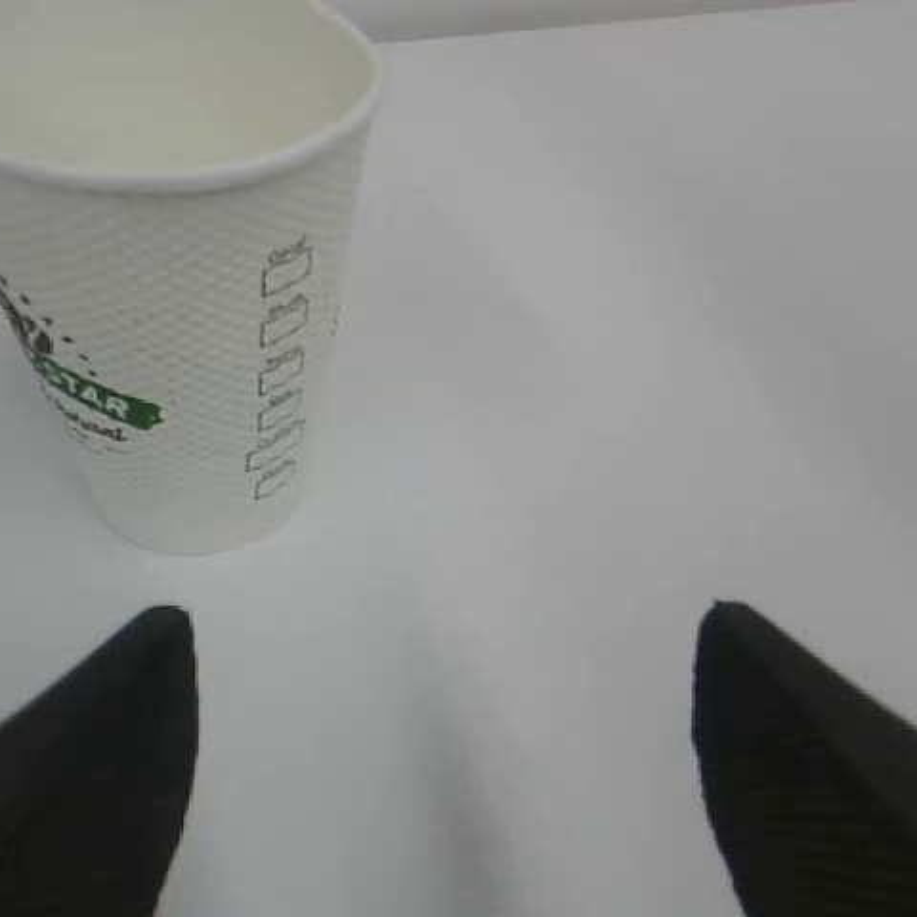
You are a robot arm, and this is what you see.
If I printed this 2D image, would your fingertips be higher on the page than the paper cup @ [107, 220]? no
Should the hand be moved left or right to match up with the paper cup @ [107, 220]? left
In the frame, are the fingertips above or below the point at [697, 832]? above
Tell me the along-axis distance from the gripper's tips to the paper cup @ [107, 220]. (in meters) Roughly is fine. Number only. 0.05
